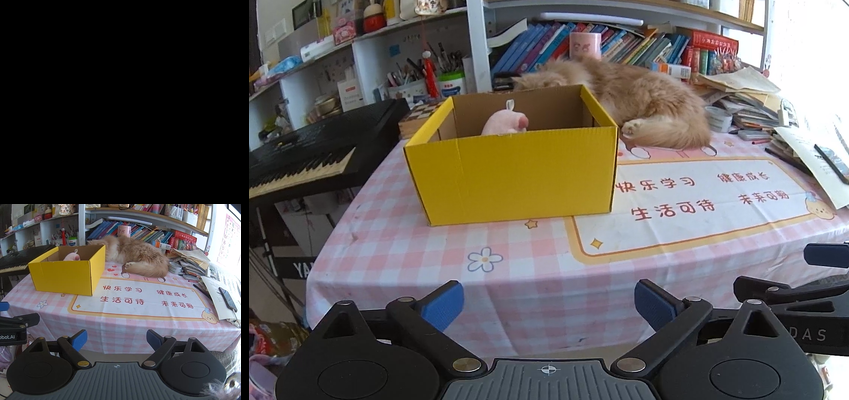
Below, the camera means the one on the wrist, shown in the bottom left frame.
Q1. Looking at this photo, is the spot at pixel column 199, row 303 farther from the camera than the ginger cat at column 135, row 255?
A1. No.

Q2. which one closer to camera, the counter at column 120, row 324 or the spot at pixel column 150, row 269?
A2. The counter at column 120, row 324.

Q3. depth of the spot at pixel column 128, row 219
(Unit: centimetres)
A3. 60.6 centimetres.

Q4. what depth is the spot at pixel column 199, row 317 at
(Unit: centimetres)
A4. 30.6 centimetres.

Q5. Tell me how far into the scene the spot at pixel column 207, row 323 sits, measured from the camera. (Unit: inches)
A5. 11.2 inches.

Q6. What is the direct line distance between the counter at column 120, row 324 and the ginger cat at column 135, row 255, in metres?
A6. 0.375 metres.

